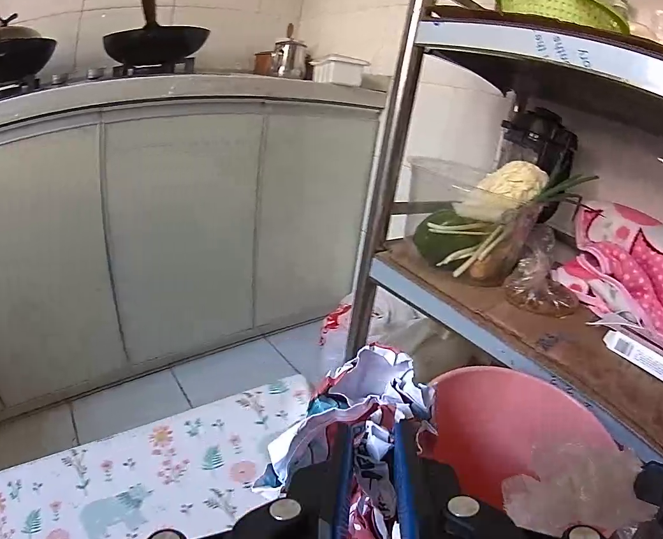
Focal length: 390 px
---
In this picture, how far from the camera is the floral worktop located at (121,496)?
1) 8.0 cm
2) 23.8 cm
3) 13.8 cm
2
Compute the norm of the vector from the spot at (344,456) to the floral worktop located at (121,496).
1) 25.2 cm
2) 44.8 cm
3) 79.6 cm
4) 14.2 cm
1
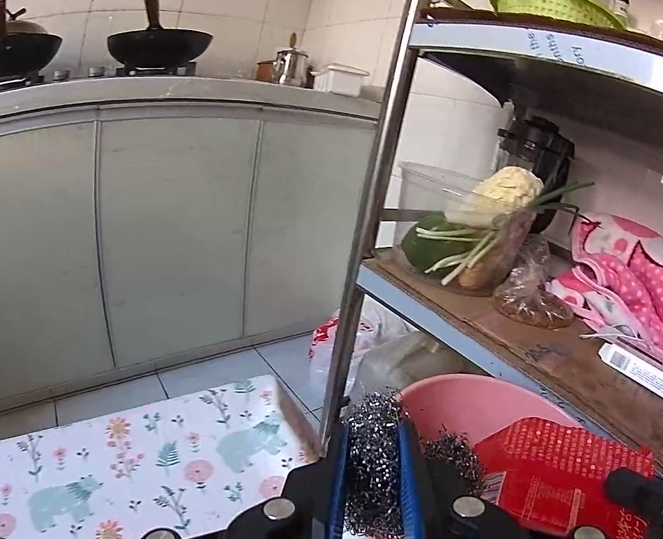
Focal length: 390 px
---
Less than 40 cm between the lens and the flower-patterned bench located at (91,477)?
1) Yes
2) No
1
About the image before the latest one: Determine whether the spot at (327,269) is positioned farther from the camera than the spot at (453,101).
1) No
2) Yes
2
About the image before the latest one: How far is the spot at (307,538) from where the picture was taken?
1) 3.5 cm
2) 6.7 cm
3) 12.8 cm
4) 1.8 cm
2
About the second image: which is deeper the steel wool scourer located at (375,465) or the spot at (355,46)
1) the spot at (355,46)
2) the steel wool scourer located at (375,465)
1
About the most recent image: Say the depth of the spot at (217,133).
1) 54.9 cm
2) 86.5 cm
2
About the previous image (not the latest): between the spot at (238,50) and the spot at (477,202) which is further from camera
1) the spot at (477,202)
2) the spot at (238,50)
2
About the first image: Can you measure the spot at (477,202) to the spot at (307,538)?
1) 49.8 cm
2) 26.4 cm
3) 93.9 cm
1
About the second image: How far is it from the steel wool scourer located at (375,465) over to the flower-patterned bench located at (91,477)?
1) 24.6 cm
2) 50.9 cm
1
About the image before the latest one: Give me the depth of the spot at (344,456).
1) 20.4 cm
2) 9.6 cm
2
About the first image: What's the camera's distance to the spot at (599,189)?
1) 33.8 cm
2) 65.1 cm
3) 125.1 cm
2
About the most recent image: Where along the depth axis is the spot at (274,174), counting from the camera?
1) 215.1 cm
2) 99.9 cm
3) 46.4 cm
2
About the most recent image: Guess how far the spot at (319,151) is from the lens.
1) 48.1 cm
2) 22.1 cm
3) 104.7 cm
3
